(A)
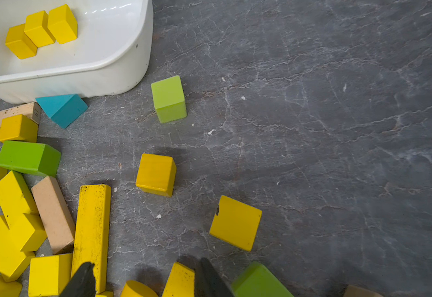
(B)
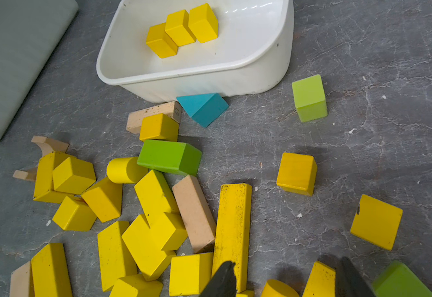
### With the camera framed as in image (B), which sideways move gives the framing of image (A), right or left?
right

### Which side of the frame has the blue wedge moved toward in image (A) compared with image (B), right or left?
left

